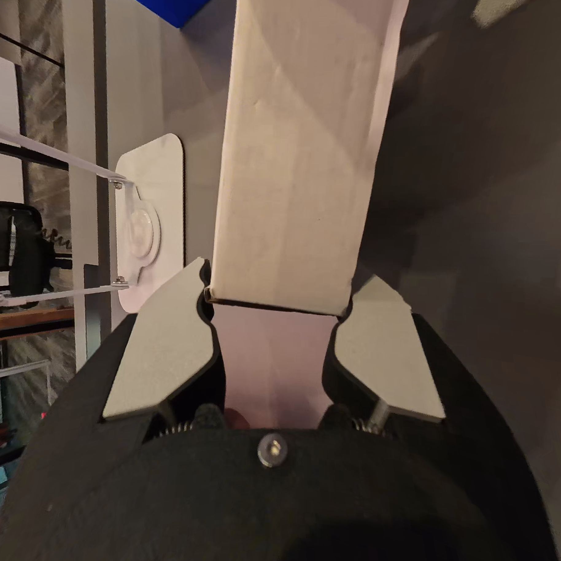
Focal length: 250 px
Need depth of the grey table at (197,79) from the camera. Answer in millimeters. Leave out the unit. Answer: 253
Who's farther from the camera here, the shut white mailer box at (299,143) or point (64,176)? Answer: point (64,176)
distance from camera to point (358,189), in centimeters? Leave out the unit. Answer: 8.2
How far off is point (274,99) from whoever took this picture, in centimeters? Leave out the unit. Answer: 7.7
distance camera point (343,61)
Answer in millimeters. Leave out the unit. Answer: 76
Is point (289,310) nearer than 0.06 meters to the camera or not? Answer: No.
